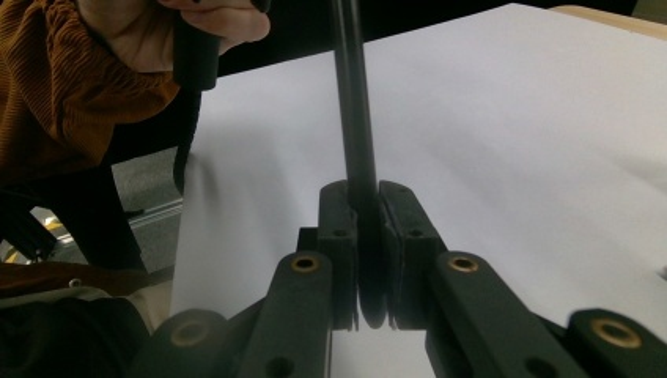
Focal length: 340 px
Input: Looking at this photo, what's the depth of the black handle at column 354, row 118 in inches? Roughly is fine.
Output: 3
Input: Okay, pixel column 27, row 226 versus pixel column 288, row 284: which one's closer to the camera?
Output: pixel column 288, row 284
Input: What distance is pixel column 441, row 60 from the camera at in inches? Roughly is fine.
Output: 16
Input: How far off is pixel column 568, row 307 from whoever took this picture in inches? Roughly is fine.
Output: 7
